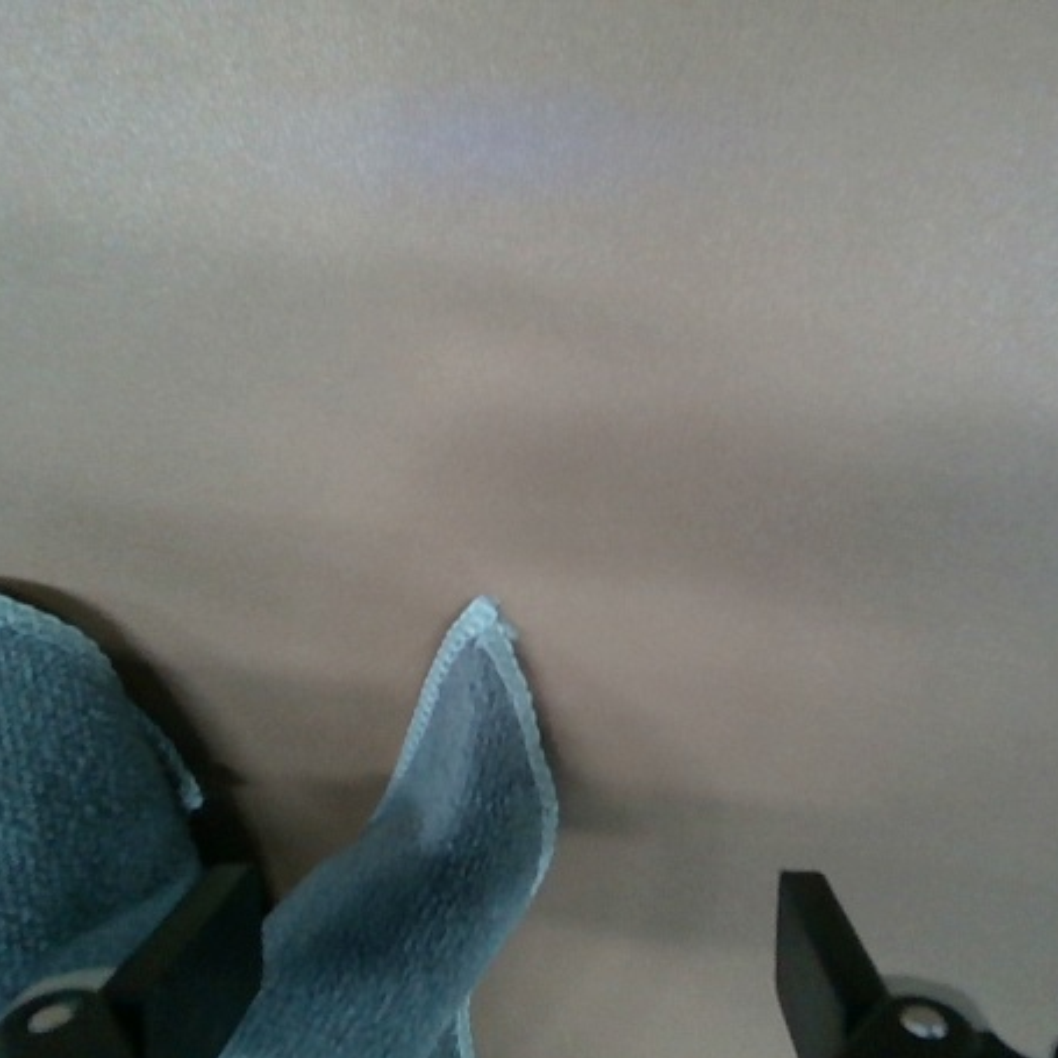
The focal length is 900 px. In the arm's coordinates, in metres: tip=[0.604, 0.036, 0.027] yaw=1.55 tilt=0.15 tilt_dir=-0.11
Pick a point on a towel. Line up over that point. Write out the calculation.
Towel: at (408, 933)
Spot straight below the gripper: (532, 841)
Offset right in the picture ≈ -0.022 m
Offset up in the picture ≈ -0.007 m
Picture right, in the arm's axes = (cos(yaw), sin(yaw)) = (cos(1.55), sin(1.55)) = (0.021, 1.000)
Picture up, in the arm's axes = (-sin(yaw), cos(yaw)) = (-1.000, 0.021)
Move = offset right · picture right + offset up · picture up = -0.022 · (0.021, 1.000) + (-0.007) · (-1.000, 0.021) = (0.007, -0.022) m
Target = tip + move = (0.604, 0.036) + (0.007, -0.022) = (0.611, 0.014) m
Distance to move = √(0.007² + (-0.022)²) = 0.023 m
Lined up before the move (within 0.02 m)? 0.023 ≥ 0.02, so no
